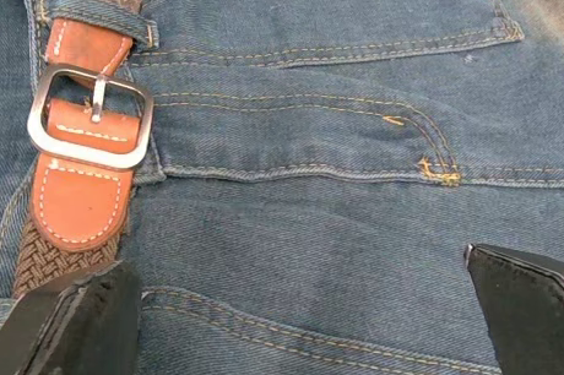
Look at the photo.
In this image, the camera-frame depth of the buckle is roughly 13.9 cm.
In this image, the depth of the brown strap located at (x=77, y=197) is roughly 13.9 cm.
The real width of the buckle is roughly 3.4 cm.
